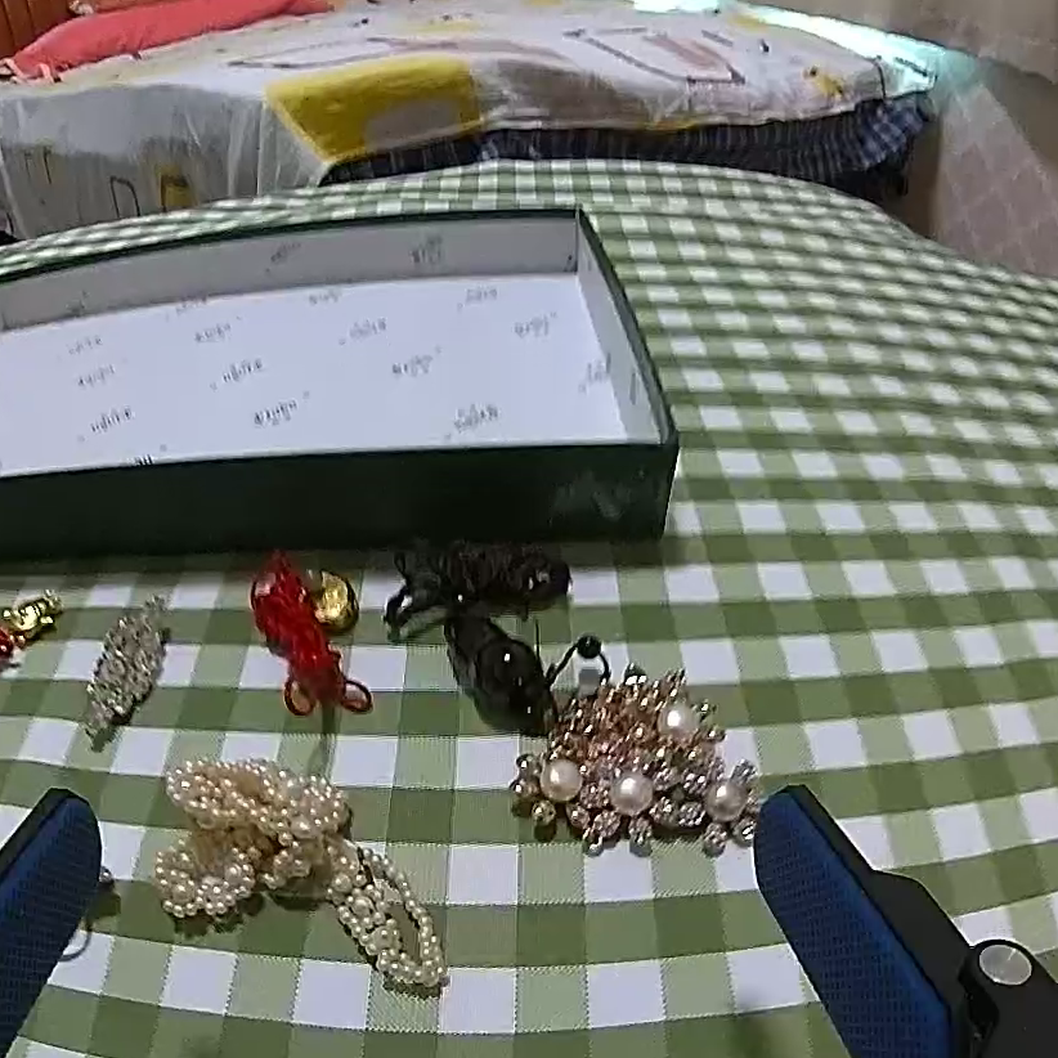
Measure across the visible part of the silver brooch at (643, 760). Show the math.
True size ~ 4.7 cm
Endpoints: (517, 762), (722, 760)
Size in pixels = sqrt((722 - 517)**2 + (762 - 760)**2) = 205 px
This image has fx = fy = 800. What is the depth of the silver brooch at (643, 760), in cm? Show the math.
Depth = focal length * true size / size in pixels = 800 * 4.7 / 205 = 18.3 cm
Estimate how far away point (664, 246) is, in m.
0.406
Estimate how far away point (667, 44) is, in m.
0.984
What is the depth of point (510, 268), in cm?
38.1
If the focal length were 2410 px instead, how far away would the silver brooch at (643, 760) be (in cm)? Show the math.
Depth = focal length * true size / size in pixels = 2410 * 4.7 / 205 = 55.3 cm
